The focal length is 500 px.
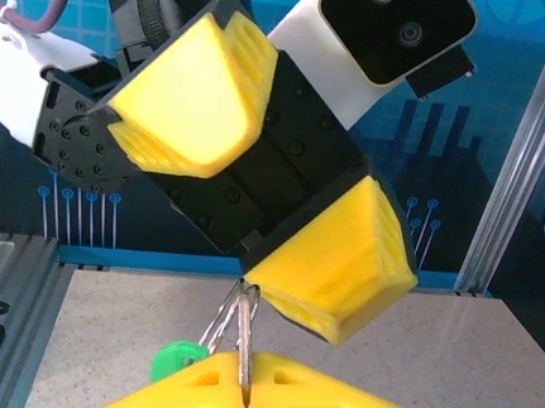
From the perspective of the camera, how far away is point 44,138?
282 mm

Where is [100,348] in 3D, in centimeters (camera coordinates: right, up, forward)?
(-21.5, -18.0, 60.5)

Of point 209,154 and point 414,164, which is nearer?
point 209,154

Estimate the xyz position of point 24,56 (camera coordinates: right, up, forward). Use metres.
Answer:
(-0.143, 0.085, 0.273)

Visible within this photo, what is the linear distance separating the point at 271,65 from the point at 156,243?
71.1 centimetres

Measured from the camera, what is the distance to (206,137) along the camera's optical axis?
0.107 m

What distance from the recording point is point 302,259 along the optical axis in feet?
0.529

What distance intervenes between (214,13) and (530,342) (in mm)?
811

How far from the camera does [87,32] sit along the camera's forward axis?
64.5cm

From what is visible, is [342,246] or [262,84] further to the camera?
[342,246]

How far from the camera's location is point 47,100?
0.880ft

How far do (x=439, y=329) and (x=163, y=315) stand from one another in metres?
0.412

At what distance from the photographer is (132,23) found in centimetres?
24.5

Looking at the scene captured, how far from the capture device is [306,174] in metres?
0.191

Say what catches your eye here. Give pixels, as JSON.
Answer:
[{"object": "keyring", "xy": [244, 330]}]

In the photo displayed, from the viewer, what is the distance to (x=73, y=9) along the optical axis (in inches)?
24.82

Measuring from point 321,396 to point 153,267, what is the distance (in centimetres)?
77.5

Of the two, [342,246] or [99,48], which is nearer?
[342,246]
